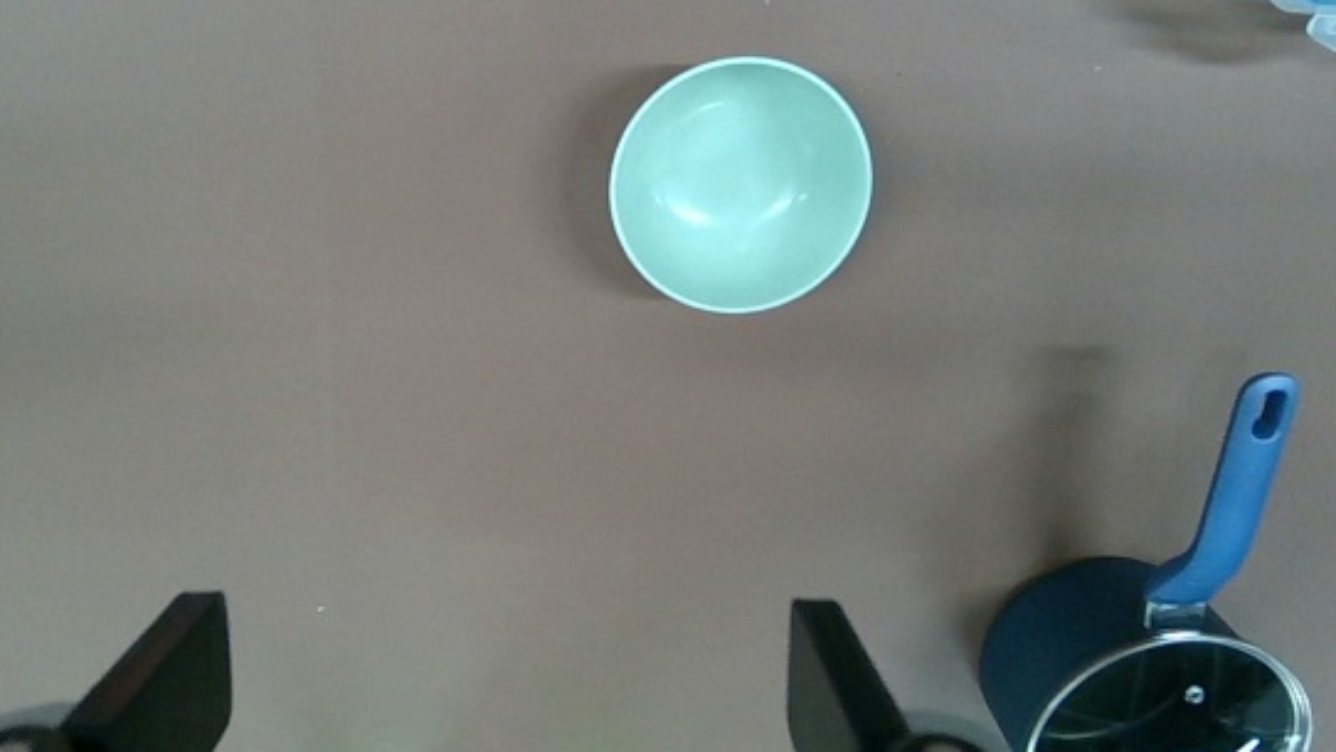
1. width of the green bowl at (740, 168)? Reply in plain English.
Best guess: 13.7 cm.
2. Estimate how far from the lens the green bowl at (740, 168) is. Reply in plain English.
53.8 cm or so.
